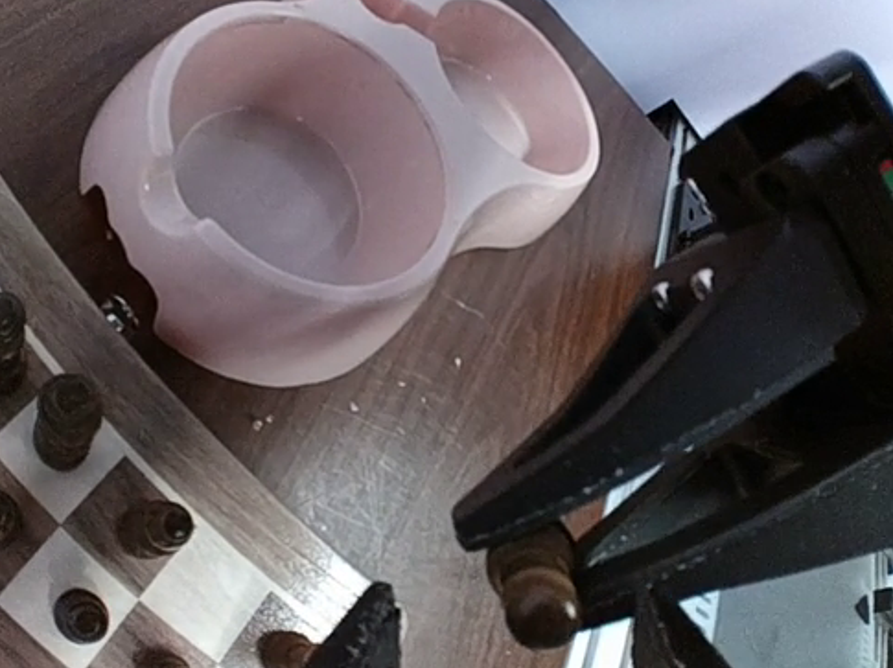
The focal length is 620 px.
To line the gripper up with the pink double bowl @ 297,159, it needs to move 101 millimeters to the left.
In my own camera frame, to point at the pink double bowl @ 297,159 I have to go up.
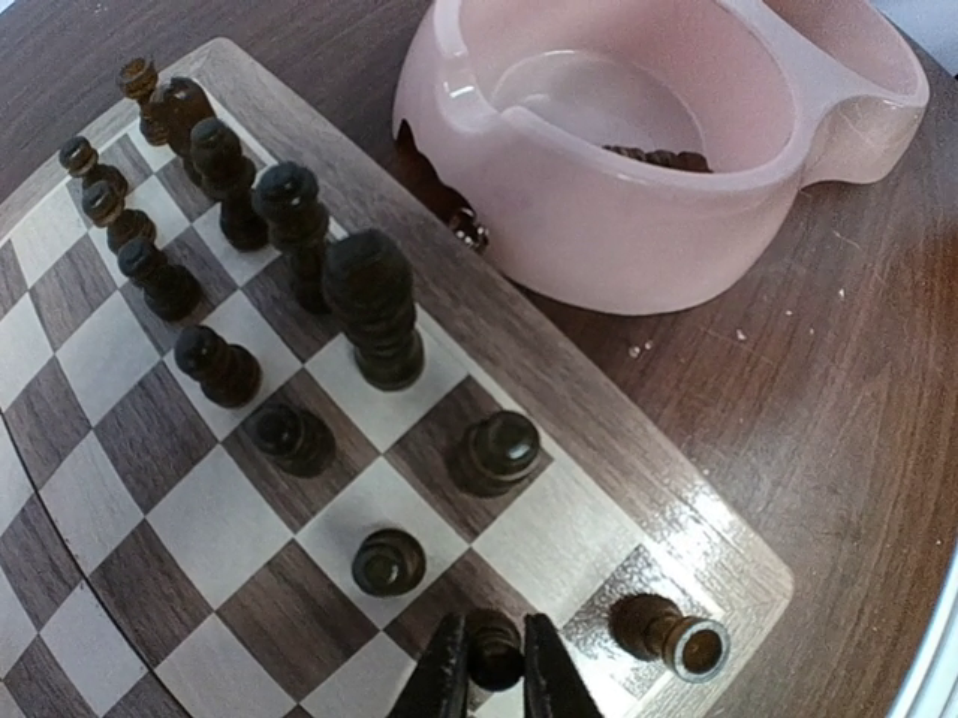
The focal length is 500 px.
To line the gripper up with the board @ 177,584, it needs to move 81 millimeters to the left.
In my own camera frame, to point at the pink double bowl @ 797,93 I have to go up.
